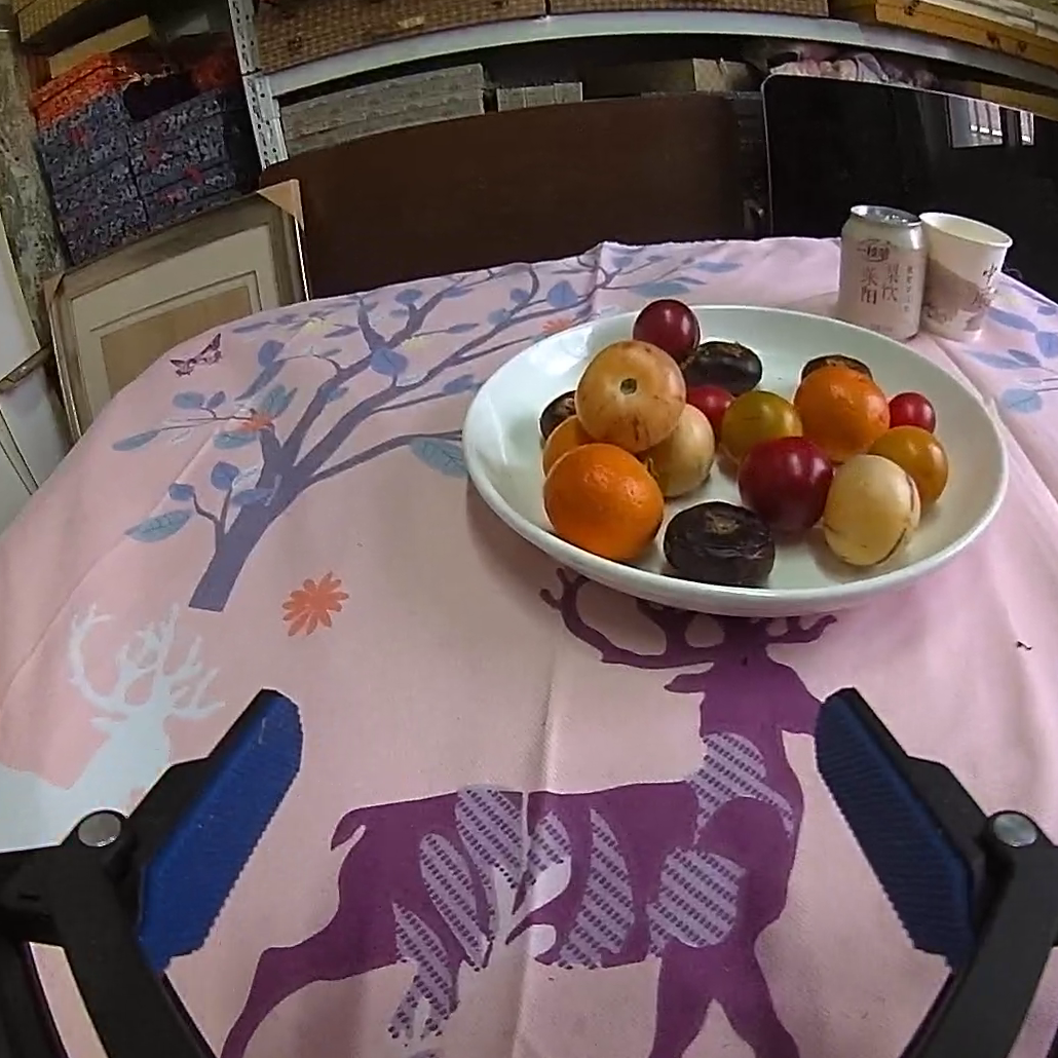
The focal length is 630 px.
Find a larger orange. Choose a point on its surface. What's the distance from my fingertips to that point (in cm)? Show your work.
Where the fingertips would meet: pixel (555, 686), depth ≈ 13.1 cm
Larger orange: pixel (603, 500), depth ≈ 21.8 cm
Ahead = object depth - fingertip depth = 21.8 - 13.1 = 8.7 cm
Right of the fingertips ≈ 1.6 cm
Down from the fingertips ≈ -4.2 cm
Total distance = sqrt(ahead^2 + right^2 + down^2) = sqrt(8.7^2 + 1.6^2 + (-4.2)^2) = 9.8 cm
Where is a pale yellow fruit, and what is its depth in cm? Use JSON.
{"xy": [871, 509], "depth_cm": 20.5}
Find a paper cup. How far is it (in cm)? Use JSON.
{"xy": [962, 250], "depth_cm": 34.3}
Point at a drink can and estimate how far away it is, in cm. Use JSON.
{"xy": [882, 240], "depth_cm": 35.6}
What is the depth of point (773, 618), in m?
0.22
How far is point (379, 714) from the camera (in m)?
0.21
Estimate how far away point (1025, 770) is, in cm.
15.4
